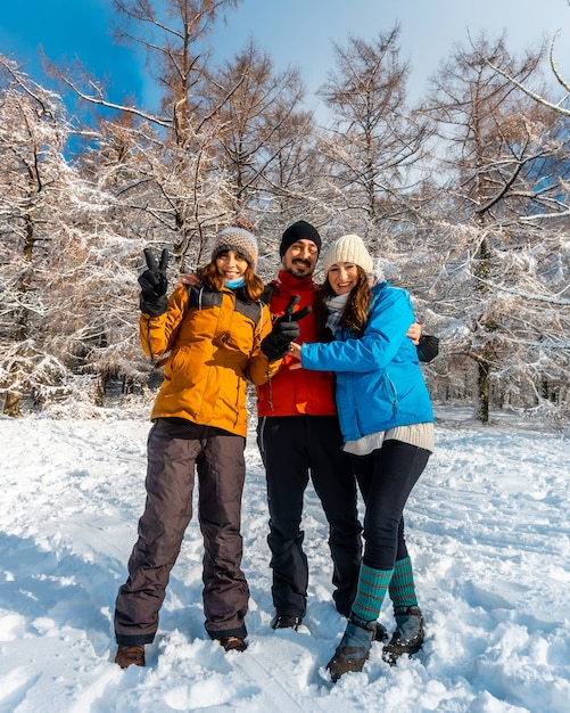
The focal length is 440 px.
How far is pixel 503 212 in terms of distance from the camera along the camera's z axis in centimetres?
1133

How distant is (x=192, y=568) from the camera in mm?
2869

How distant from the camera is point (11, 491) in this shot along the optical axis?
4660mm

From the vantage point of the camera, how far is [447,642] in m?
2.04

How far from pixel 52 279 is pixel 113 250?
197cm

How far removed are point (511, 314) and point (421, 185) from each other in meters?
3.97

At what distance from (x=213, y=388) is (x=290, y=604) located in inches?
48.8

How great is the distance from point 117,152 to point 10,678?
12.7 meters

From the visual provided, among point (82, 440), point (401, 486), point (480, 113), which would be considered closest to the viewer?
point (401, 486)

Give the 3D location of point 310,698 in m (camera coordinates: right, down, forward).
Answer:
(0.10, 1.38, 1.76)

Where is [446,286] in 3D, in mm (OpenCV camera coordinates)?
(3954, -1712, 10672)

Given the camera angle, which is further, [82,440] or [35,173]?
[35,173]

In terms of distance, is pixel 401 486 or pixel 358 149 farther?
pixel 358 149

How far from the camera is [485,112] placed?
1071 centimetres

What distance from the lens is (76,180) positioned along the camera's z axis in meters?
8.79

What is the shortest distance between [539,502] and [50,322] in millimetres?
12672

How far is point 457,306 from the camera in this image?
37.6 ft

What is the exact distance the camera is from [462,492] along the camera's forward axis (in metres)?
4.56

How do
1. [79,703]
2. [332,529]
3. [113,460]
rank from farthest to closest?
[113,460], [332,529], [79,703]

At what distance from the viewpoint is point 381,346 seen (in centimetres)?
224

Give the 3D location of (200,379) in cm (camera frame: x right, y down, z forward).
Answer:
(-45, 12, 232)

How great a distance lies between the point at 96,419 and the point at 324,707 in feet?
31.6

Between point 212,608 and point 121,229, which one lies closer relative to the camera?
point 212,608
